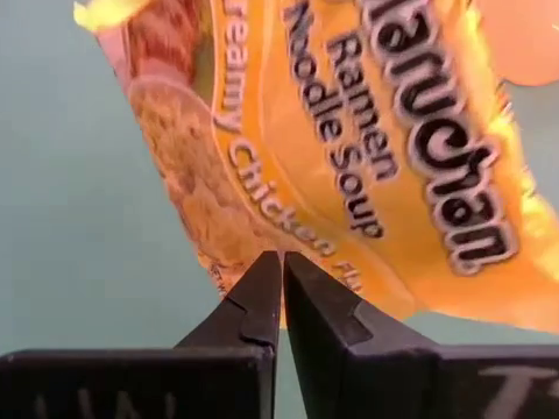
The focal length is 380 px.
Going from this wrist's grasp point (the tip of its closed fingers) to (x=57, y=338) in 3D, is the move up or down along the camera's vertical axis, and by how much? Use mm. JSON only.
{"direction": "down", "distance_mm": 44}

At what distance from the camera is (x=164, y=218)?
0.201 m

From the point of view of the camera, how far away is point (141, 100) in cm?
10.4

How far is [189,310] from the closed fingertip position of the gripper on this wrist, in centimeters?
9.4

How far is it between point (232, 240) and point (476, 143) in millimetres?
68

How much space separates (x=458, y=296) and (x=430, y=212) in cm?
2.6

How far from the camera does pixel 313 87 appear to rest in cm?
9.1

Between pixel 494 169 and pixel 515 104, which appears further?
pixel 515 104

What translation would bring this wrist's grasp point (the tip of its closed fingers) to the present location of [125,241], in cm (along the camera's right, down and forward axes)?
(-8.4, -0.2, 8.7)

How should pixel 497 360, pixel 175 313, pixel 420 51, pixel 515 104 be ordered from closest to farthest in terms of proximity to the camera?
pixel 497 360
pixel 420 51
pixel 175 313
pixel 515 104

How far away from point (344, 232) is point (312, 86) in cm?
3.8

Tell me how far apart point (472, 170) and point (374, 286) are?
0.133 feet

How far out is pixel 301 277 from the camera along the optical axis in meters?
0.087

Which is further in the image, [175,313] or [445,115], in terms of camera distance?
[175,313]

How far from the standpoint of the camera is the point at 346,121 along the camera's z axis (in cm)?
9.2

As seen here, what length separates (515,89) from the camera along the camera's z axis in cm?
22.7

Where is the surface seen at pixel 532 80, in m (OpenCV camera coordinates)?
(0.141, -0.072, 0.223)

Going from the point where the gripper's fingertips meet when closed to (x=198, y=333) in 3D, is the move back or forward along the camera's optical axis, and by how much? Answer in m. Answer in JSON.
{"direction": "back", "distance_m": 0.047}

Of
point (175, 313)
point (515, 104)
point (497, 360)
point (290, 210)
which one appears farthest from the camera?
point (515, 104)

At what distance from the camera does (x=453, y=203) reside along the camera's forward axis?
3.57 inches

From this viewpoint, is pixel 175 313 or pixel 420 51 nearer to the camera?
pixel 420 51

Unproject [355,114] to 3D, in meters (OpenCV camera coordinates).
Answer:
(0.018, -0.022, 0.090)

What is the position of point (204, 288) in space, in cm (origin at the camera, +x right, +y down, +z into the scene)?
(-3.8, 3.9, 18.8)

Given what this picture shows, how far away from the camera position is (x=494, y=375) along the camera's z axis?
37mm

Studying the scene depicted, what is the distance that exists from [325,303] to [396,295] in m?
0.041

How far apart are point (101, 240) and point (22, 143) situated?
83 mm

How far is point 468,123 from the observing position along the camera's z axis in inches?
3.28
